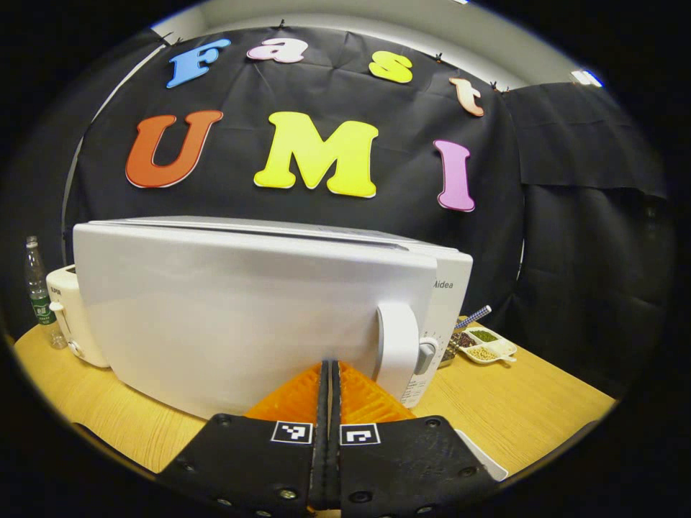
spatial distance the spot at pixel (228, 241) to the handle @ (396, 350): 4 inches.
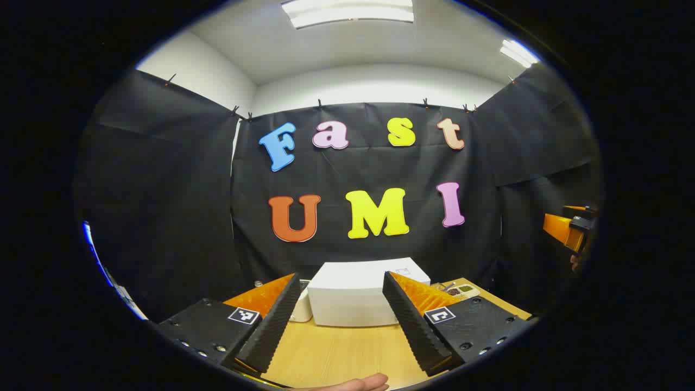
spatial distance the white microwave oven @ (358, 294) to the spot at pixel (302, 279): 20 inches.
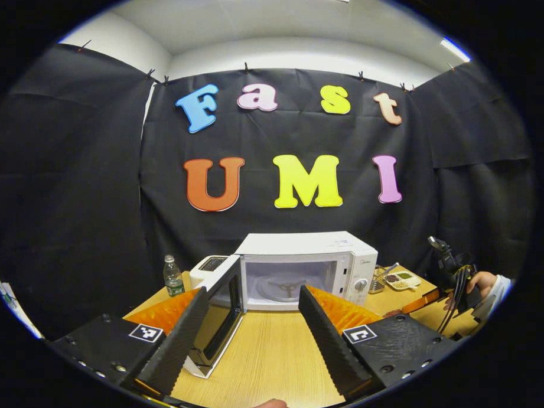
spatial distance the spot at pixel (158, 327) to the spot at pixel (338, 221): 35 inches.
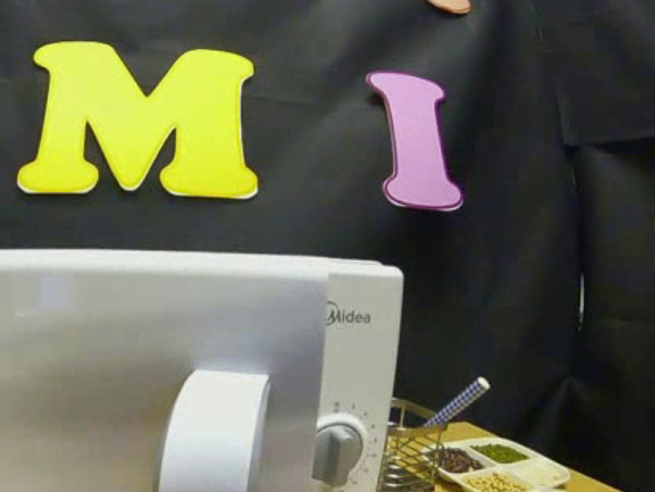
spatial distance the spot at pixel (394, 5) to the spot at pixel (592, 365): 34 inches.
